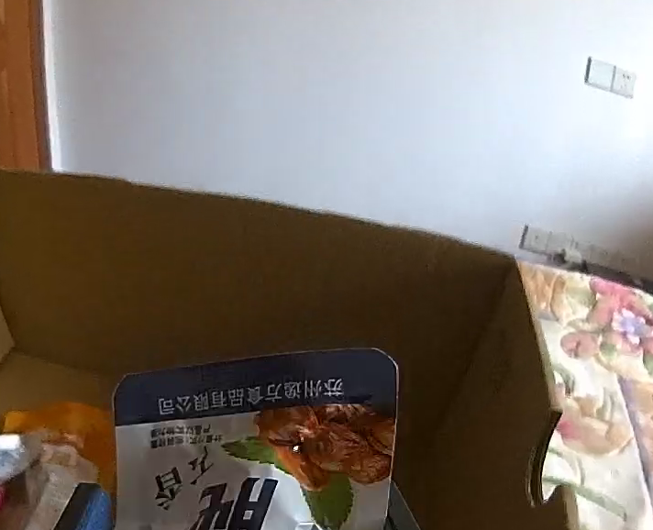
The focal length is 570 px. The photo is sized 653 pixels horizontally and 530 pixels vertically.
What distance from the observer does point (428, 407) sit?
0.929 ft

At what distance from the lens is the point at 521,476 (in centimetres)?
15.7

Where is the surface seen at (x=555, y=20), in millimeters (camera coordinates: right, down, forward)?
(718, -760, 1524)

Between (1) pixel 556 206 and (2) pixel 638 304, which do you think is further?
(1) pixel 556 206

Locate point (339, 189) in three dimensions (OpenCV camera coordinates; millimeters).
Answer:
(48, -257, 1911)

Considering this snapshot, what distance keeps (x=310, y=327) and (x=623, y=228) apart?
1.805 metres

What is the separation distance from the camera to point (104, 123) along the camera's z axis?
195.4 centimetres

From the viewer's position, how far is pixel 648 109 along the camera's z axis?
61.61 inches

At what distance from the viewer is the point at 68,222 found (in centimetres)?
27.4

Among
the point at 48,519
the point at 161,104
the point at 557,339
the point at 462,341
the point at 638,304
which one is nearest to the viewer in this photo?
the point at 48,519

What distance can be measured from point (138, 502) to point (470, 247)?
0.599ft

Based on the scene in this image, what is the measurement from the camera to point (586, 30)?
1.515 m

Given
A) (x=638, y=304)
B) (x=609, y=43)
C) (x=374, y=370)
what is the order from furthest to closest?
(x=609, y=43) → (x=638, y=304) → (x=374, y=370)

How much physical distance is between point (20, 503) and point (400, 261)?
0.203 m

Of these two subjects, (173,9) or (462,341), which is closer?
(462,341)

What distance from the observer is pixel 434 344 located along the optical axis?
26.7cm

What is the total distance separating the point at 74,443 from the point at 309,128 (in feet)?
5.522

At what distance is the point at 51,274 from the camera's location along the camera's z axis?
29.0cm

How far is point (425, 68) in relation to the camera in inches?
66.17

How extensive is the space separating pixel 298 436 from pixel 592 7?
1.814 metres

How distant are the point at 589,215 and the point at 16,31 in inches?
79.84

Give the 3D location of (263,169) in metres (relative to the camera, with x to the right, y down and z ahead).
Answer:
(-0.210, -0.333, 1.932)

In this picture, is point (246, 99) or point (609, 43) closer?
point (609, 43)
